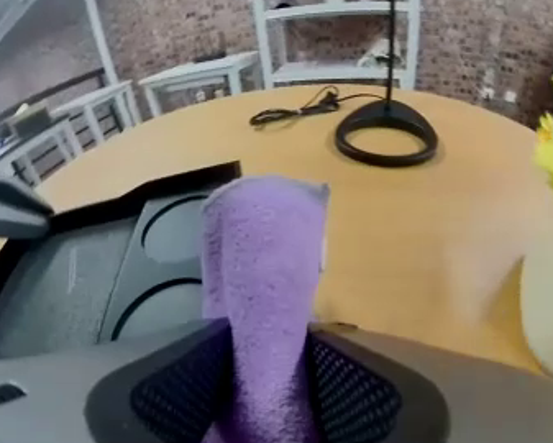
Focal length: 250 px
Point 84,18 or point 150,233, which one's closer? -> point 150,233
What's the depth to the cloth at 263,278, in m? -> 0.096
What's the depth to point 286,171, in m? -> 0.297
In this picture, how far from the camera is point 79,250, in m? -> 0.223
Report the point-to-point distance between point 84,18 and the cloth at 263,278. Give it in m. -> 3.866
